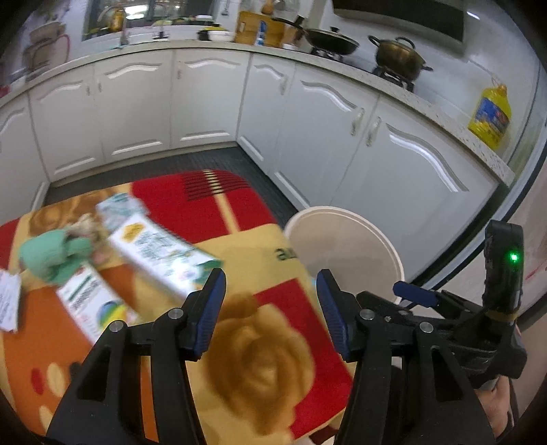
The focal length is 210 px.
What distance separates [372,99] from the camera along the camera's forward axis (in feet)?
1.75

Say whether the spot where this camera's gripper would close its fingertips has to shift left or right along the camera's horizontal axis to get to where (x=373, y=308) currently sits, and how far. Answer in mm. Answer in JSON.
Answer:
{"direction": "right", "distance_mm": 84}

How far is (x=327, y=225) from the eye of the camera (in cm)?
47.3

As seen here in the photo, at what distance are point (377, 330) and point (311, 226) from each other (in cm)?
39.9

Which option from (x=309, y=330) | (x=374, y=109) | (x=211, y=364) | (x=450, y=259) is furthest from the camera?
(x=374, y=109)

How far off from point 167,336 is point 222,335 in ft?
0.42

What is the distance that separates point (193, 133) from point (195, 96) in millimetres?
259

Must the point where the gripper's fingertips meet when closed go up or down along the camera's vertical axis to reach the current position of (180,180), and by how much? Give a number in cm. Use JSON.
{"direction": "up", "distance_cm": 10.3}

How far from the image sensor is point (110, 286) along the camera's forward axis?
0.17 m

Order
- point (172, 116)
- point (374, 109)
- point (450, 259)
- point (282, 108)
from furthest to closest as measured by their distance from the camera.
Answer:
point (172, 116), point (282, 108), point (374, 109), point (450, 259)

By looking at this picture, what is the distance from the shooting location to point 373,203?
659 mm

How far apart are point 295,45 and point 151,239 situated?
5.156 ft

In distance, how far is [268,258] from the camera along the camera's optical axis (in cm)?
24.5

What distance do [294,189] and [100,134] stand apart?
117.0 centimetres

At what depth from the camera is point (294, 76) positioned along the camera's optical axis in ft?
2.54

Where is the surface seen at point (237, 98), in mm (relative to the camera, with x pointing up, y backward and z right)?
(809, -1173, -214)

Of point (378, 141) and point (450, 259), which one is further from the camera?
point (378, 141)

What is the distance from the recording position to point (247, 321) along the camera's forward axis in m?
0.19

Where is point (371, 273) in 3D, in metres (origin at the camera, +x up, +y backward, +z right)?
(-0.120, -0.461, 0.243)

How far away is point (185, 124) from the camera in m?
1.13

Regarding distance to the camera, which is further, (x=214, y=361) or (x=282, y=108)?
(x=282, y=108)

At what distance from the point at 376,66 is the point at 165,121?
117.7cm

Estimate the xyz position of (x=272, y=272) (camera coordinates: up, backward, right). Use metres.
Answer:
(-0.055, -0.235, 0.002)

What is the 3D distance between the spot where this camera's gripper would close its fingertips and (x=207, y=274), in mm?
72

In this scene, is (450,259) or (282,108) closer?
(450,259)

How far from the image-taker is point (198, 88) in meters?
1.00

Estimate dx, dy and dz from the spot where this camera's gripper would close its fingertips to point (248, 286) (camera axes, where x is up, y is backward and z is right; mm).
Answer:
(-32, -84, -24)
